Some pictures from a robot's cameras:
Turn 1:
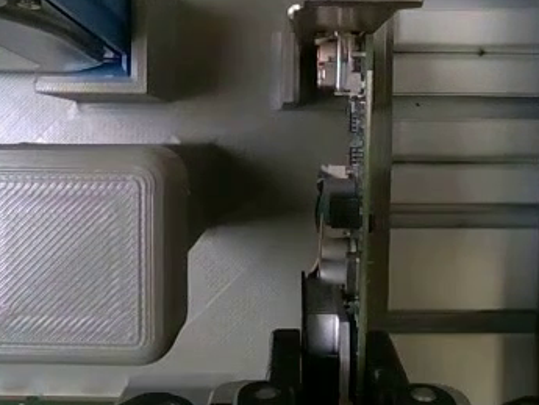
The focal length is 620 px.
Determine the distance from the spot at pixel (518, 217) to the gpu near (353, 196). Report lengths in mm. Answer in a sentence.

The gpu near (353, 196) lies at a distance from the spot at pixel (518, 217) of about 105 mm.

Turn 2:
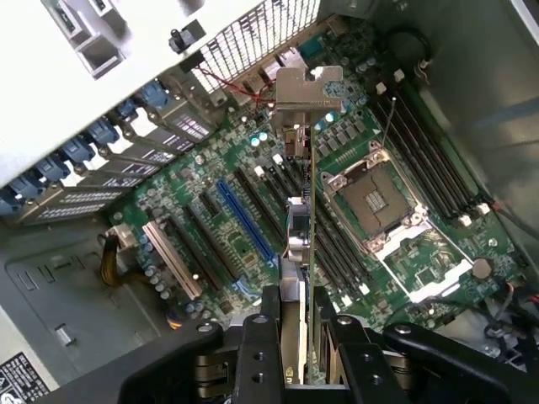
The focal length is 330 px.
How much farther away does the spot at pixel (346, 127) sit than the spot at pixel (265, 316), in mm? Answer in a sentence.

The spot at pixel (346, 127) is more remote from the camera than the spot at pixel (265, 316) by 205 mm.

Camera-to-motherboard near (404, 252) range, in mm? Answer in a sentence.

Looking through the camera, the motherboard near (404, 252) is about 324 mm away.

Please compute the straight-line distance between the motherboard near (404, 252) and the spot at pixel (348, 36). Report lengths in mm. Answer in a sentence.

The actual distance between the motherboard near (404, 252) and the spot at pixel (348, 36) is close to 216 mm.

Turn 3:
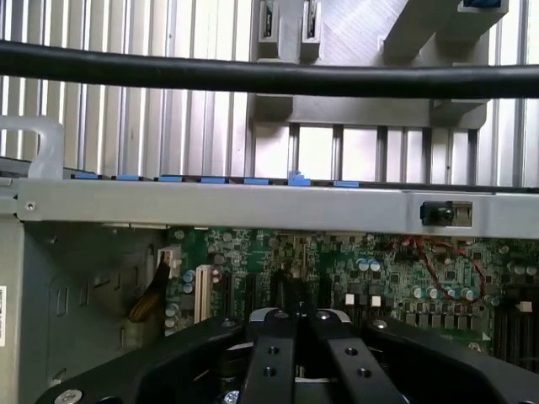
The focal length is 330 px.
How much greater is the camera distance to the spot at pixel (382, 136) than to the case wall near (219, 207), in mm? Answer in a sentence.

Seen from the camera, the spot at pixel (382, 136) lies further off than the case wall near (219, 207) by about 167 mm.

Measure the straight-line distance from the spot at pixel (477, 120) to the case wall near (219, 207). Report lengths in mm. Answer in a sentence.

The segment joining the spot at pixel (477, 120) and the case wall near (219, 207) has a length of 266 mm.

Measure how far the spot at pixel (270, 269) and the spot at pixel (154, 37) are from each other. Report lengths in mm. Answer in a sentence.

The straight-line distance between the spot at pixel (270, 269) and the spot at pixel (154, 37) is 238 mm.

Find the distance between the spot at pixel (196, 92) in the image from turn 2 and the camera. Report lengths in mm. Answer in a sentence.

Relative to the camera, the spot at pixel (196, 92) in the image from turn 2 sits at a depth of 260 mm.

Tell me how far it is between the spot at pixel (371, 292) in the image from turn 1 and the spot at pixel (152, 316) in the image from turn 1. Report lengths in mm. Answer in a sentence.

Measured in 3D, the distance from the spot at pixel (371, 292) in the image from turn 1 to the spot at pixel (152, 316) in the image from turn 1 is 156 mm.

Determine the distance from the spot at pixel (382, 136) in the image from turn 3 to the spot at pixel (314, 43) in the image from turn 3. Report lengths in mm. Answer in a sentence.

The spot at pixel (382, 136) in the image from turn 3 and the spot at pixel (314, 43) in the image from turn 3 are 100 mm apart.

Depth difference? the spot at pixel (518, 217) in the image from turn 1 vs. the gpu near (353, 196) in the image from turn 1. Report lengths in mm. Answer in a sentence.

Relative to the camera, the spot at pixel (518, 217) in the image from turn 1 is deeper than the gpu near (353, 196) in the image from turn 1 by 76 mm.

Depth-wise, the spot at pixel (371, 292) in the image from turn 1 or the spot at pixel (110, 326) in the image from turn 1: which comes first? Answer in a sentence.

Out of the spot at pixel (371, 292) in the image from turn 1 and the spot at pixel (110, 326) in the image from turn 1, closest to the camera is the spot at pixel (110, 326) in the image from turn 1.

